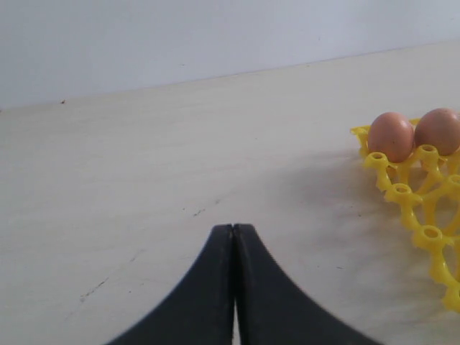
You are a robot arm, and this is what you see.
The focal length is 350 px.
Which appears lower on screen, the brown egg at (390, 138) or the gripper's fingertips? The gripper's fingertips are lower in the shot.
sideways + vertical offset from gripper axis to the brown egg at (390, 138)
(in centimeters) Move 15.4 cm right and 3.2 cm down.
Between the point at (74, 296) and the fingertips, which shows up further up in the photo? In the photo, the fingertips appear further up.
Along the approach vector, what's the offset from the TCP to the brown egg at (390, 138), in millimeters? 226 mm.
